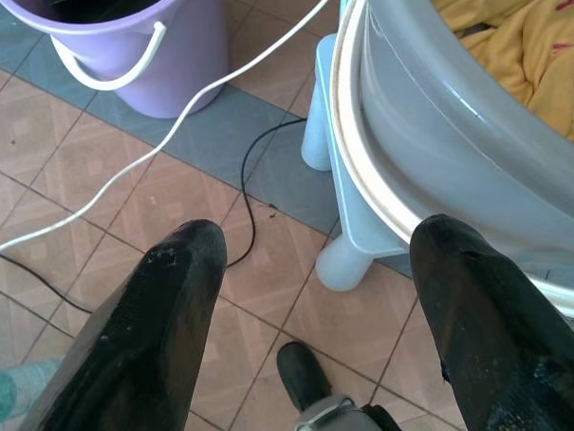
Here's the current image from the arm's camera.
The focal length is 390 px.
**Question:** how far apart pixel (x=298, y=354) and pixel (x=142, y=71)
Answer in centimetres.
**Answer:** 51.6 cm

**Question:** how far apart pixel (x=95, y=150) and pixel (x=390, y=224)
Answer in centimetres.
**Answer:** 74.8 cm

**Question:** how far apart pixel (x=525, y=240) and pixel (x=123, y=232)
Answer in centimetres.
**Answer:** 72.3 cm

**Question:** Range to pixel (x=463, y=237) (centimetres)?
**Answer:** 8.3 cm

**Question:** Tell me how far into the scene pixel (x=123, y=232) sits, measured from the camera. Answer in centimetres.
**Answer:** 75.8 cm

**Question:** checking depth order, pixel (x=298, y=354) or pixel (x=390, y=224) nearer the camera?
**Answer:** pixel (x=390, y=224)

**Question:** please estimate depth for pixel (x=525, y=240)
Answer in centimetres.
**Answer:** 18.0 cm

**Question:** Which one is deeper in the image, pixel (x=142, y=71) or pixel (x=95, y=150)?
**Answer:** pixel (x=95, y=150)

